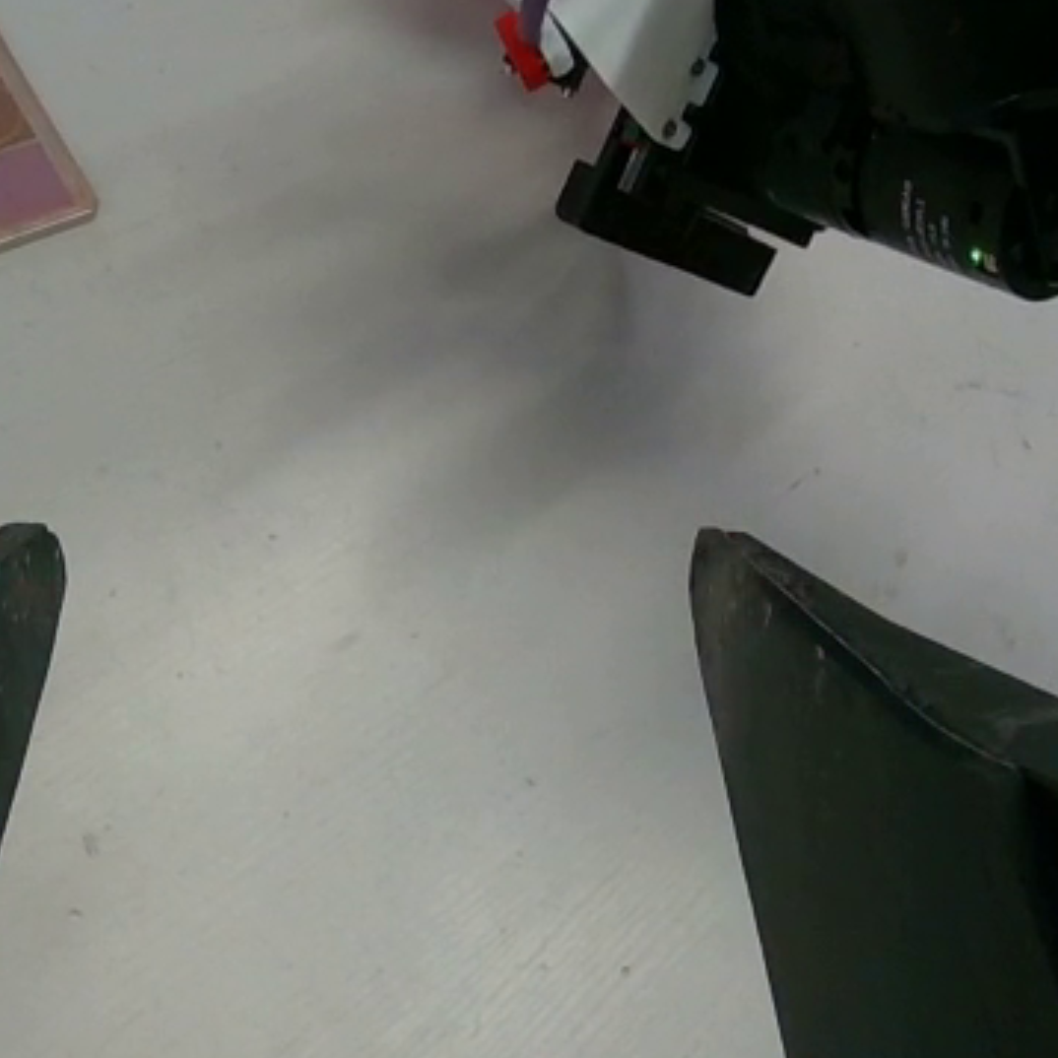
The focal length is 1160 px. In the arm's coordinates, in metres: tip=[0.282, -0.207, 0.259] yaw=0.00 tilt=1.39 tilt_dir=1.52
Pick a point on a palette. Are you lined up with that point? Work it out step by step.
Palette: pixel (16, 190)
Spot straight below the gripper: (174, 841)
Error right in the picture ≈ -0.083 m
Error up in the picture ≈ 0.222 m
Picture right, in the arm's axes = (cos(yaw), sin(yaw)) = (cos(0.00), sin(0.00)) = (1.000, 0.000)
Picture up, in the arm's axes = (-sin(yaw), cos(yaw)) = (0.000, 1.000)
Move = error right · picture right + error up · picture up = -0.083 · (1.000, 0.000) + 0.222 · (0.000, 1.000) = (-0.083, 0.222) m
Target = tip + move = (0.282, -0.207) + (-0.083, 0.222) = (0.199, 0.015) m
Length of the move = √((-0.083)² + 0.222²) = 0.237 m
Lined up (within 0.02 m)? 0.237 ≥ 0.02, so no
